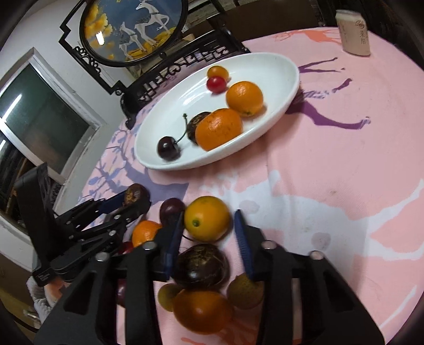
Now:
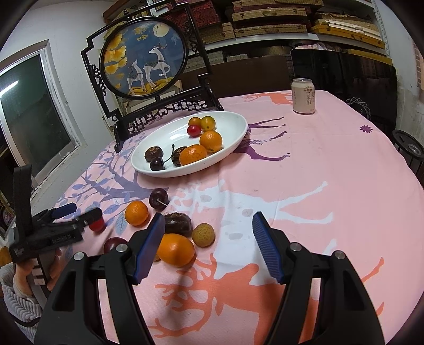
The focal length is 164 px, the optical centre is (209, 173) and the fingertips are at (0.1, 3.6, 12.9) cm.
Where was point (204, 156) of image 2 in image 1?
[238, 132]
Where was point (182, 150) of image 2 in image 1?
[201, 120]
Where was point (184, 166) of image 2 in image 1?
[204, 156]
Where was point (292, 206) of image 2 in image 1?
[386, 227]
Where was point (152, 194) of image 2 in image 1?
[162, 212]
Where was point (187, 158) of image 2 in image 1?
[208, 137]
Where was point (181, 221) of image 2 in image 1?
[206, 276]
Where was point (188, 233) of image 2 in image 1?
[222, 284]
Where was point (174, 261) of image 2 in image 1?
[202, 328]
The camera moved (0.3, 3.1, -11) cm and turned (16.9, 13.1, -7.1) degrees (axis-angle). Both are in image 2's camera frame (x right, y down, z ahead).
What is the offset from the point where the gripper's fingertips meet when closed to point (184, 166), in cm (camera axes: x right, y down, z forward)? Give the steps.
In image 1: (204, 156)
Lens distortion: small
Without the rotation = (204, 156) rotated by (-16.9, -13.1, 7.1) degrees = (164, 202)
Shift in y = 202 - 166 = 36 px
Pixels from centre = 202 - 173 = 29 px
Depth = (focal length · move down - pixels from centre · move ahead) / shift = (164 · 3.1 - 29 · (-11)) / 36 = (508.4 - (-319)) / 36 = 827.4 / 36 = 23.0 cm
Right of the camera ≈ -3.7 cm
Down from the camera ≈ -0.9 cm
Offset = (right, down, depth) - fingertips = (-3.7, -0.9, 23.0) - (0.1, 3.6, 12.9) = (-3.8, -4.5, 10.1) cm
Between the fingers? no
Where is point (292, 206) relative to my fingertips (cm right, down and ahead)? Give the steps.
In image 1: (386, 227)
Lens distortion: too large to triangulate
Depth by eye ≈ 17.5 cm
Right of the camera ≈ 9.9 cm
Down from the camera ≈ 4.0 cm
Offset = (right, down, depth) - fingertips = (9.9, 4.0, 17.5) - (0.1, 3.6, 12.9) = (9.8, 0.4, 4.6) cm
Between the fingers? no
